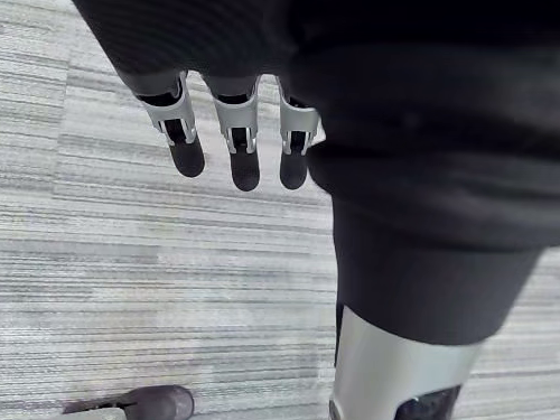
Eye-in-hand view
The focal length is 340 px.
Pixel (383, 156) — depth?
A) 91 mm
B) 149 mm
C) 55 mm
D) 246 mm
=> C
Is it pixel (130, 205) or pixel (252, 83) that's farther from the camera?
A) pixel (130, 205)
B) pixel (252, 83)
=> A
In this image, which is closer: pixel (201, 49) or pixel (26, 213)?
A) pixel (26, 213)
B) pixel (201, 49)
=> B
